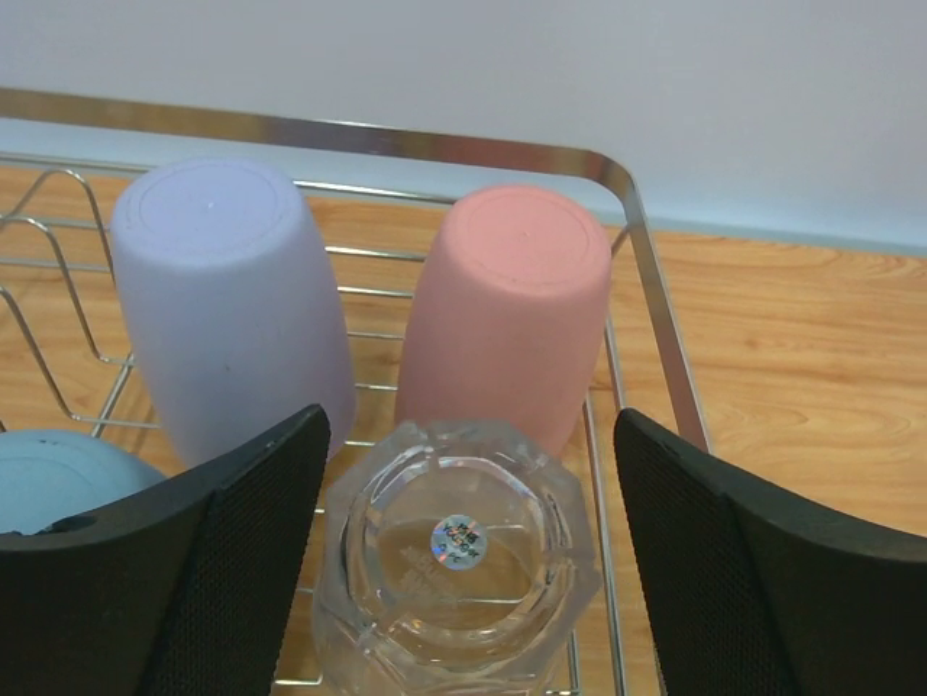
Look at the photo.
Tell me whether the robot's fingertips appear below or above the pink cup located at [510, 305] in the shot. In the shot, the robot's fingertips are below the pink cup located at [510, 305].
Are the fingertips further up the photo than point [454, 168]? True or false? False.
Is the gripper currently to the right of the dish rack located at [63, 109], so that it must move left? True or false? True
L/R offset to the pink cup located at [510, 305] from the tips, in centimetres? From here, 1.1 cm right.
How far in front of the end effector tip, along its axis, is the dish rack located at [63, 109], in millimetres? 139 mm along the approach axis.
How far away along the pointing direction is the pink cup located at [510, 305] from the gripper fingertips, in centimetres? 3.2 cm forward.
